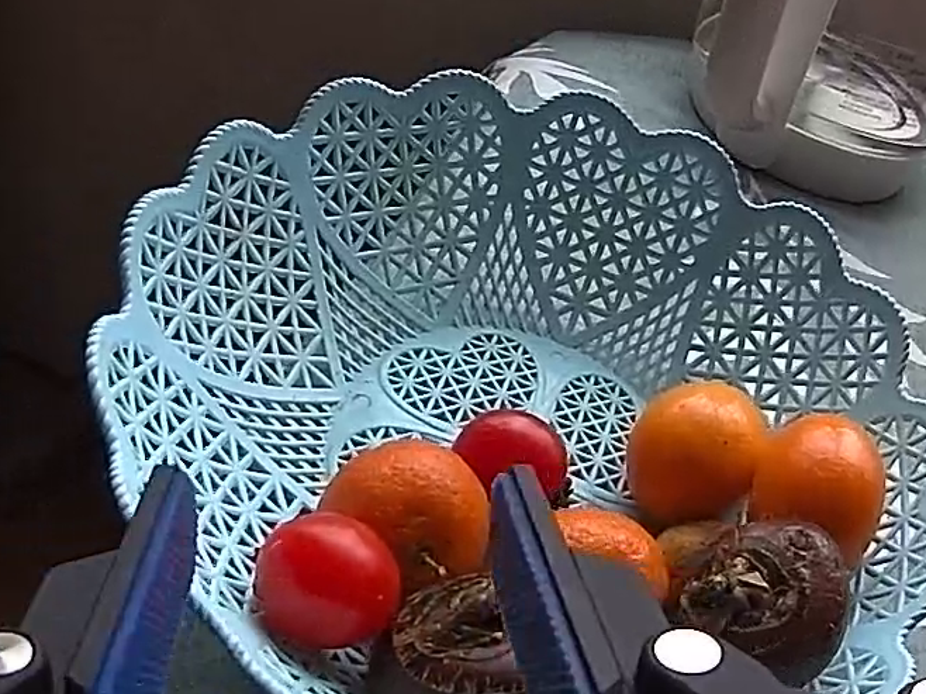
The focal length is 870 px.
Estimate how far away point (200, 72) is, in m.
0.78
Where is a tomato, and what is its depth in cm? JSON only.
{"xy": [328, 580], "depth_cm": 15.4}
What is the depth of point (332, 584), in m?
0.15
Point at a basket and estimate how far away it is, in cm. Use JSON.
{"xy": [459, 211], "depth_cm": 27.5}
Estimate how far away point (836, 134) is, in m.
0.38
